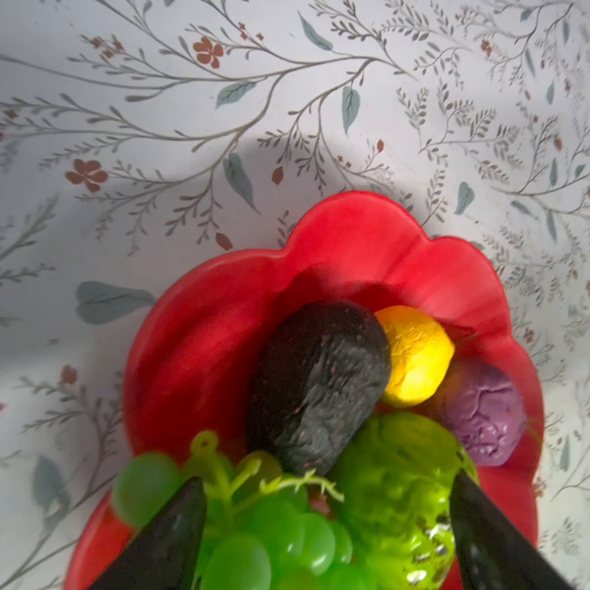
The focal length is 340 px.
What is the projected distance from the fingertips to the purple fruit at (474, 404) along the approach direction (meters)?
About 0.079 m.

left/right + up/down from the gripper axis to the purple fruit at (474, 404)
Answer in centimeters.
8.3 cm right, then 4.2 cm down.

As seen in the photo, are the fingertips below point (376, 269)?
Yes.

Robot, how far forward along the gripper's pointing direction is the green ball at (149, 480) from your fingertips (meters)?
About 0.006 m.

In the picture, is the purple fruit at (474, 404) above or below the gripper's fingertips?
Above.

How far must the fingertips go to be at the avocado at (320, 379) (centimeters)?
About 5.0 cm.

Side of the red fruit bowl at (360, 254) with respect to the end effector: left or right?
Right.

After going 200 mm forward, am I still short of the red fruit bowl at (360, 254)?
No.

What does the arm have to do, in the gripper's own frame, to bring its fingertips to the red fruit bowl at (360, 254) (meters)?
0.021 m right, then 0.028 m up, then 0.110 m forward.

